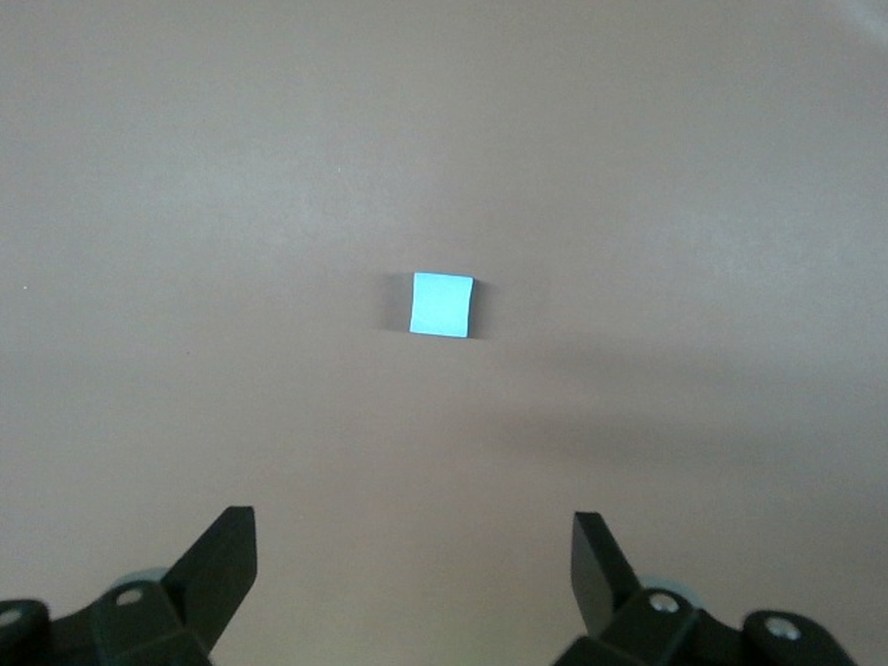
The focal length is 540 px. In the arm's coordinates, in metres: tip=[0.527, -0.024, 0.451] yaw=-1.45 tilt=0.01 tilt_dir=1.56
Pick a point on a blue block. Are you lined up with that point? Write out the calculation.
Blue block: pixel (443, 304)
Going straight down, the gripper lands at: (443, 359)
Gap right in the picture ≈ 0.002 m
Gap up in the picture ≈ 0.063 m
Picture right, in the arm's axes = (cos(yaw), sin(yaw)) = (cos(-1.45), sin(-1.45)) = (0.121, -0.993)
Picture up, in the arm's axes = (-sin(yaw), cos(yaw)) = (0.993, 0.121)
Move = gap right × picture right + gap up × picture up = 0.002 × (0.121, -0.993) + 0.063 × (0.993, 0.121) = (0.063, 0.006) m
New position = tip + move = (0.527, -0.024) + (0.063, 0.006) = (0.590, -0.018) m
Distance to move = √(0.063² + 0.006²) = 0.063 m
Lined up (within 0.02 m)? 0.063 ≥ 0.02, so no
